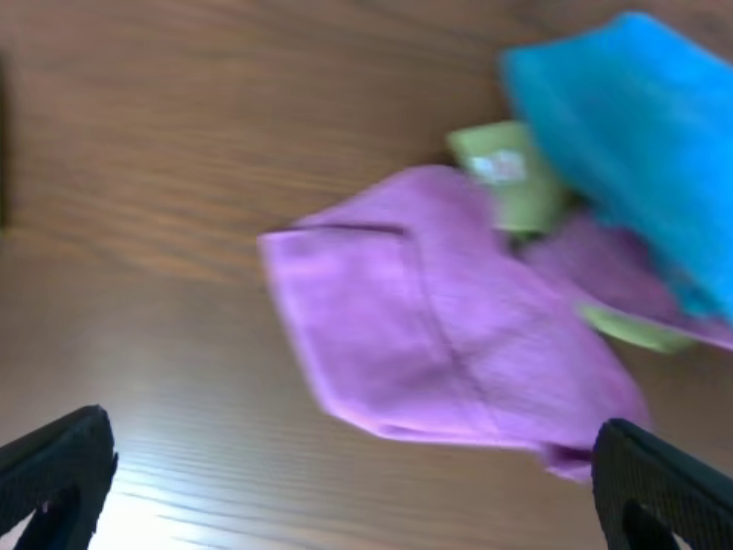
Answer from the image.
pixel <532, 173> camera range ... 0.374 meters
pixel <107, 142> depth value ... 0.360 meters
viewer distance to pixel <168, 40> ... 0.376 meters
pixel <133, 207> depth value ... 0.356 meters
